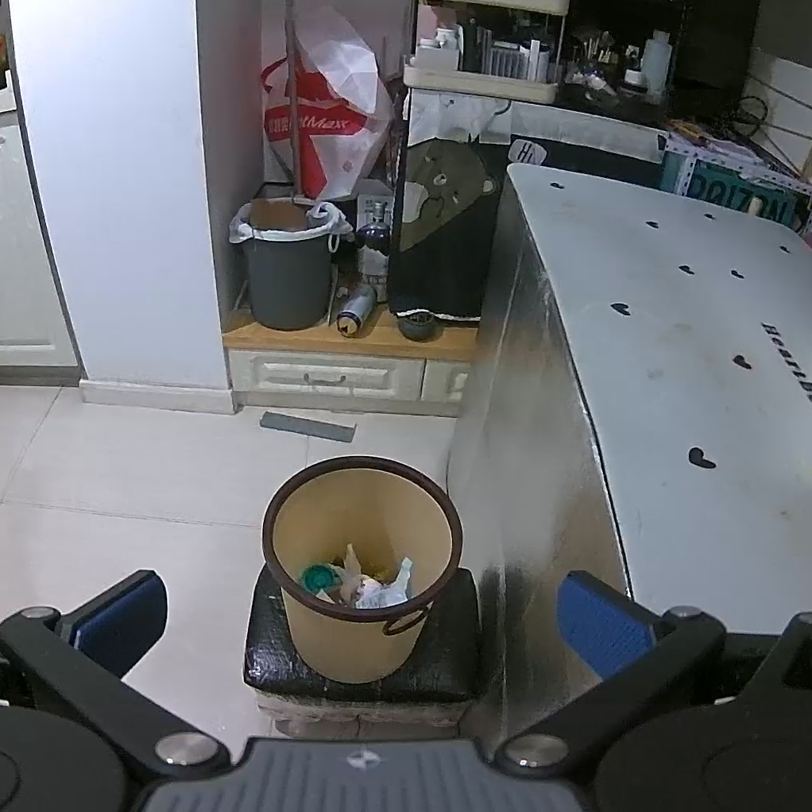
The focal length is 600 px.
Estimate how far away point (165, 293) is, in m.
1.33
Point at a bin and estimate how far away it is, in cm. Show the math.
Pixel: (378, 505)
Edges: (299, 653), (402, 464)
Apparent span = √((402 - 299)² + (653 - 464)²) = 215 px
Real span ≈ 30.4 cm
Depth = focal length × real span / apparent span = 600 × 30.4 / 215 = 84.8 cm
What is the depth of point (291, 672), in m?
0.86
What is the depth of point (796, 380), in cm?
61.0
